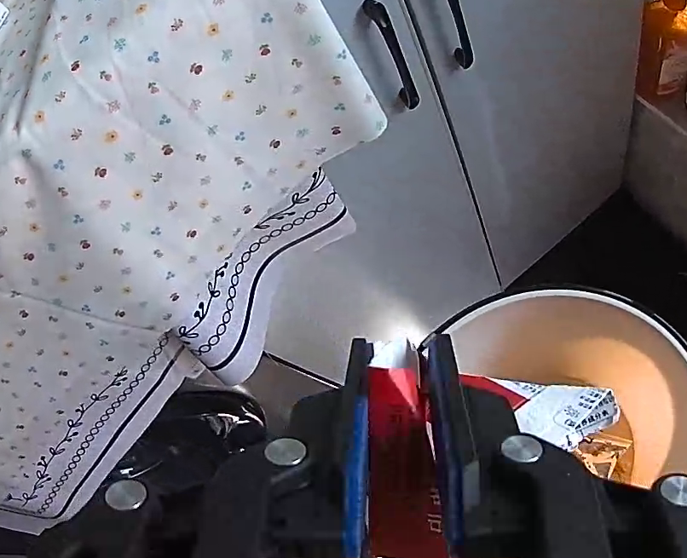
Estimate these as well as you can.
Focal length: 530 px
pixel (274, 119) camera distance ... 34.4 cm
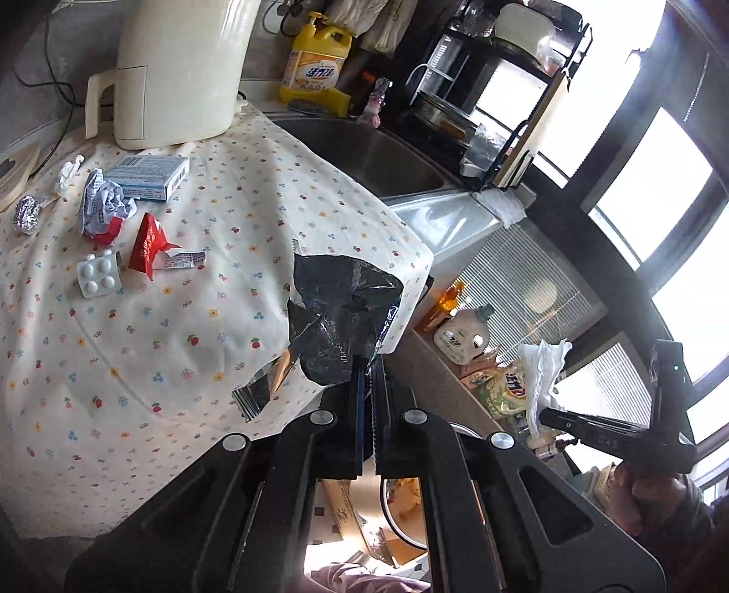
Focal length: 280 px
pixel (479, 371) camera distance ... 84.3 cm
